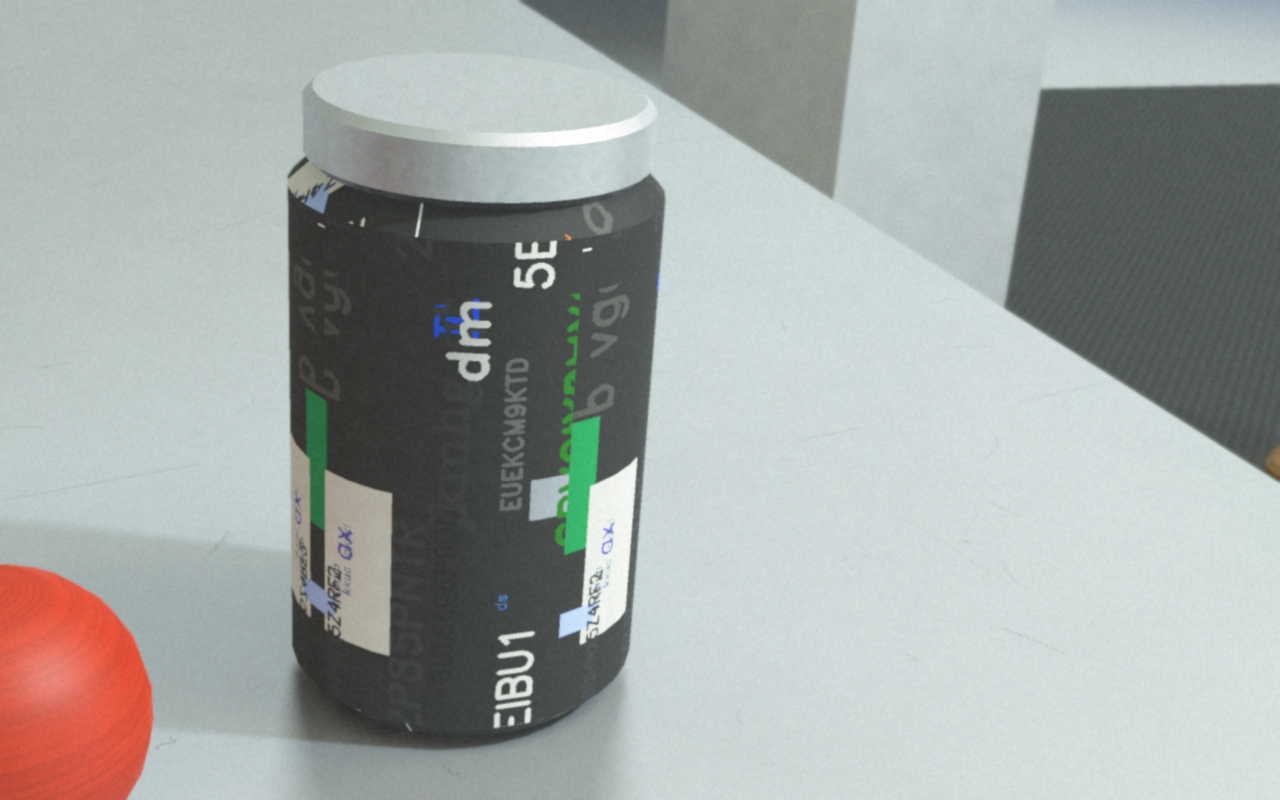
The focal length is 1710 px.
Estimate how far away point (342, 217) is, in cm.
33.2
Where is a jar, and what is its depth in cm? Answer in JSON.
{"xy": [469, 384], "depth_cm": 33.6}
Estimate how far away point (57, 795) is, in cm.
30.1
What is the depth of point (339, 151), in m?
0.331
